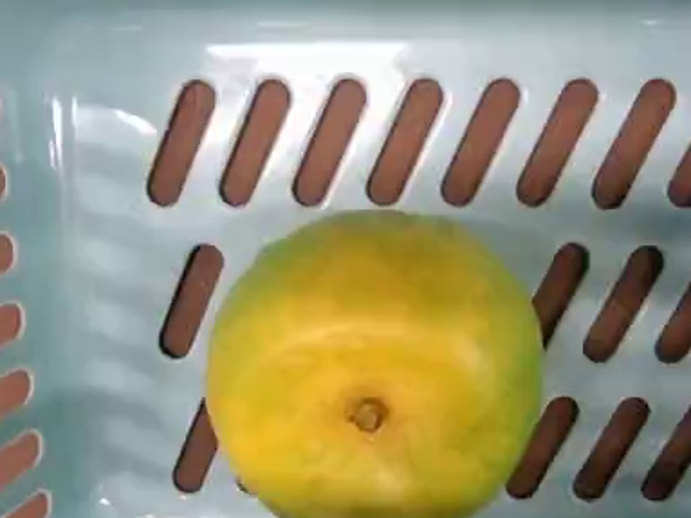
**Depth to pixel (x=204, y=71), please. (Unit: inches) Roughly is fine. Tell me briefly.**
The camera is separated from pixel (x=204, y=71) by 8 inches.

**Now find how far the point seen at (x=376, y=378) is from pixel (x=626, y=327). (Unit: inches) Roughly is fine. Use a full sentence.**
The actual distance between pixel (x=626, y=327) and the point seen at (x=376, y=378) is close to 4 inches.

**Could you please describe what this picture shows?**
The picture shows a round, yellow-green fruit resting in a pale blue plastic basket with slanted slots, through which a reddish-brown surface can be seen.

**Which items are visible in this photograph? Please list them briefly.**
A yellow-green fruit and a slotted plastic basket.

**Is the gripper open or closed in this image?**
The gripper is not visible in the image, so its state cannot be determined.

